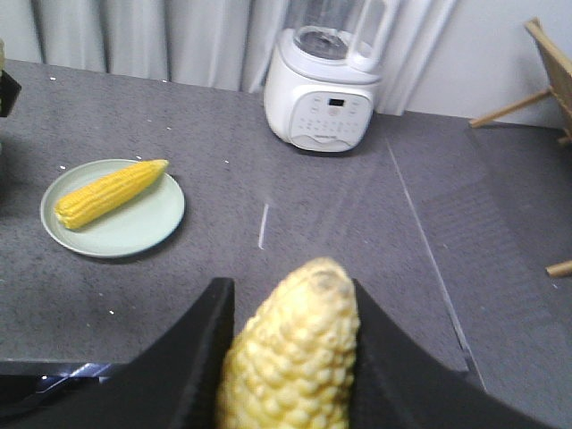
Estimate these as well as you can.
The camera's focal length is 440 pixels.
So which is further, the point at (491, 197) or the point at (80, 196)?
Answer: The point at (491, 197) is more distant.
How far away from the viewer does the point at (96, 290) sit?
Answer: Estimated at 57.4 cm.
Report the depth value at the point at (97, 116).
Answer: Maybe 81.6 cm.
